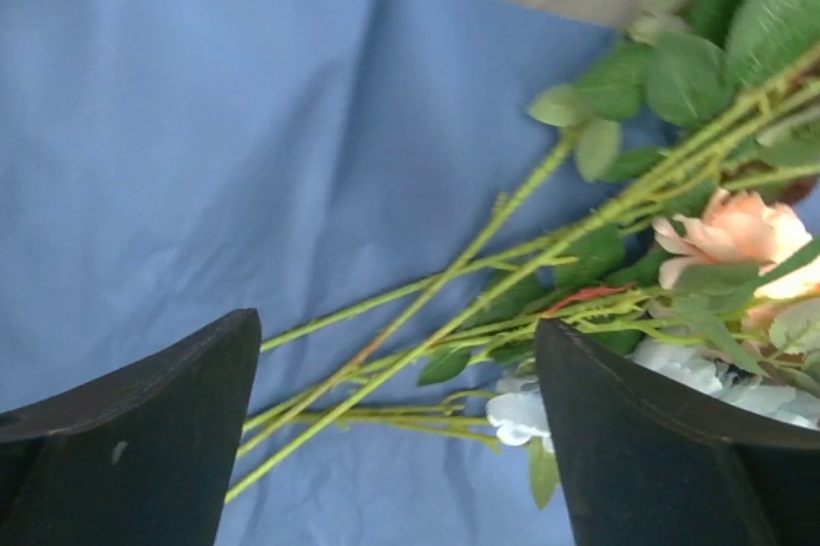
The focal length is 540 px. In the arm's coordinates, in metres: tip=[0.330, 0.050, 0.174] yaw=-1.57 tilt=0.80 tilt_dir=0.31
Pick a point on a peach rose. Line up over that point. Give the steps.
Peach rose: pixel (739, 228)
Where the gripper would land: (480, 268)
Gap right in the image ≈ 0.110 m
Gap up in the image ≈ 0.026 m
Image right, in the arm's axes = (cos(yaw), sin(yaw)) = (cos(-1.57), sin(-1.57)) = (0.001, -1.000)
Image up, in the arm's axes = (-sin(yaw), cos(yaw)) = (1.000, 0.001)
Move = gap right * image right + gap up * image up = 0.110 * (0.001, -1.000) + 0.026 * (1.000, 0.001) = (0.026, -0.110) m
Target = tip + move = (0.330, 0.050) + (0.026, -0.110) = (0.356, -0.060) m
Distance to move = sqrt(0.026^2 + (-0.110)^2) = 0.113 m
Lined up before moving (within 0.02 m)? 0.113 >= 0.02, so no
